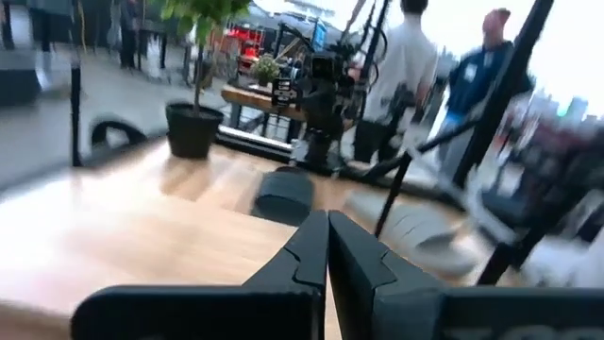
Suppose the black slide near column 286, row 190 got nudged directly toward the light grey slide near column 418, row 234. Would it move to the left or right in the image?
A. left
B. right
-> B.
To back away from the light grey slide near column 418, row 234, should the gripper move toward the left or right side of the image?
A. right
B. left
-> B.
